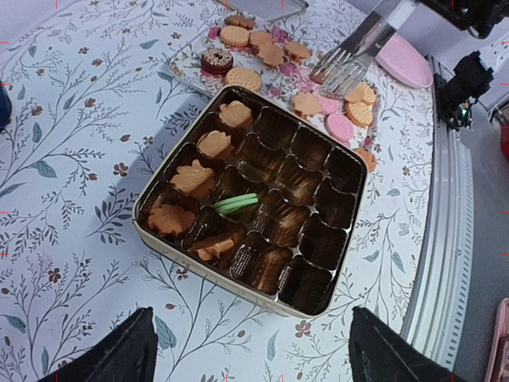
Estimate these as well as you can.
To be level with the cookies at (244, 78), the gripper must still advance 30.3cm.
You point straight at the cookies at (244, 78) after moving 1.2cm to the left and 7.1cm up.
